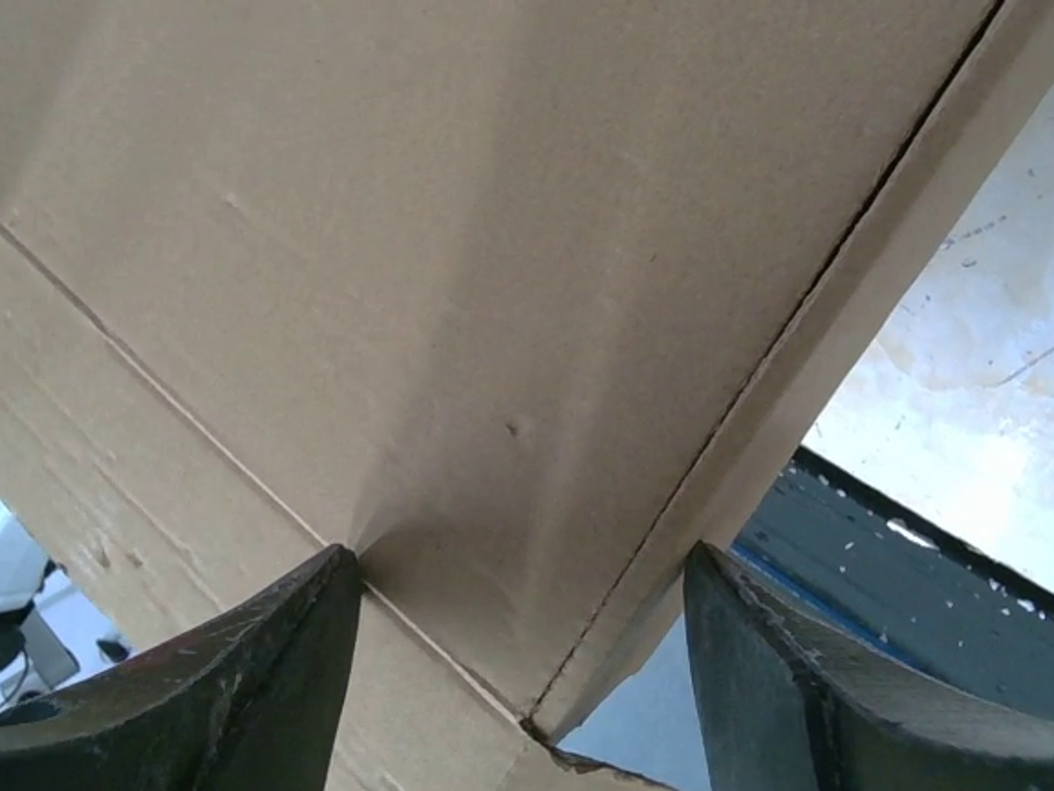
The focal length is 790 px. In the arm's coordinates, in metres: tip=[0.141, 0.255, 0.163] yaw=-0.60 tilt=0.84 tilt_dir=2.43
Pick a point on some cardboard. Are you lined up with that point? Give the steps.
Cardboard: at (392, 279)
Spot straight below the gripper: (519, 553)
Offset right in the picture ≈ -0.033 m
Offset up in the picture ≈ 0.044 m
Picture right, in the arm's axes = (cos(yaw), sin(yaw)) = (cos(-0.60), sin(-0.60)) = (0.825, -0.565)
Picture up, in the arm's axes = (-sin(yaw), cos(yaw)) = (0.565, 0.825)
Move = offset right · picture right + offset up · picture up = -0.033 · (0.825, -0.565) + 0.044 · (0.565, 0.825) = (-0.002, 0.055) m
Goal = tip + move = (0.141, 0.255) + (-0.002, 0.055) = (0.139, 0.310) m
Length of the move = √((-0.002)² + 0.055²) = 0.055 m
Lined up (within 0.02 m)? 0.055 ≥ 0.02, so no
